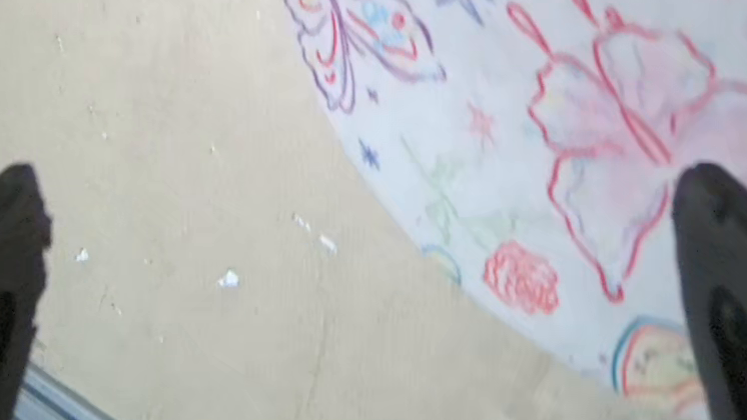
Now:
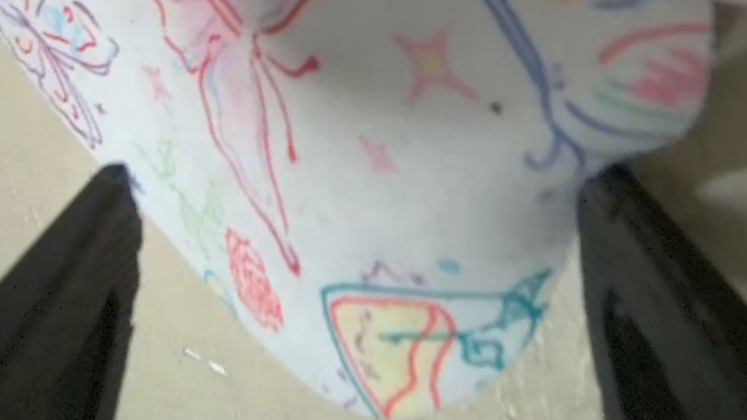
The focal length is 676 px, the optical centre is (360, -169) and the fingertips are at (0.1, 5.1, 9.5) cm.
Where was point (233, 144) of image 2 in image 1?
[581, 209]
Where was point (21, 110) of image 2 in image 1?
[244, 32]
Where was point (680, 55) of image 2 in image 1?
out of view
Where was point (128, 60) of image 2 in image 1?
[452, 91]
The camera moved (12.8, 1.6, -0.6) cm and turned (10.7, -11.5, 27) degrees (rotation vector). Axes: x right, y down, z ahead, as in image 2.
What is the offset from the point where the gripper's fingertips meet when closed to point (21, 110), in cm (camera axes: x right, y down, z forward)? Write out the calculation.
In image 1: (244, 32)
Lens distortion: small
Corrected for the turn = (244, 32) rotated by (-10.7, 11.5, -27) degrees = (515, 177)
Disparity in x = 515 - 21 = 494 px
Pixels from centre = 515 - 360 = 155 px
Depth = (focal length * move right - pixels from centre * move ahead) / disparity = (676 * 12.8 - 155 * (-0.6)) / 494 = (8652.8 - (-93)) / 494 = 8745.8 / 494 = 17.7 cm
Right of the camera ~ -8.9 cm
Down from the camera ~ 6.8 cm
Offset = (right, down, depth) - fingertips = (-8.9, 6.8, 17.7) - (0.1, 5.1, 9.5) = (-9.0, 1.7, 8.2) cm
Would the fingertips close on that exact spot? no
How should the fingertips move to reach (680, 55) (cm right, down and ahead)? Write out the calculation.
In image 1: out of view, so can't triangulate
Depth ~ 8.0 cm
Right of the camera = (x - centre x) * depth / focal length = (680 - 360) * 8.0 / 676 = 3.8 cm
Down from the camera = (y - centre y) * depth / focal length = (55 - (-169)) * 8.0 / 676 = 2.7 cm
Offset = (right, down, depth) - fingertips = (3.8, 2.7, 8.0) - (0.1, 5.1, 9.5) = (3.7, -2.4, -1.5) cm
Would the fingertips close on that exact spot? no
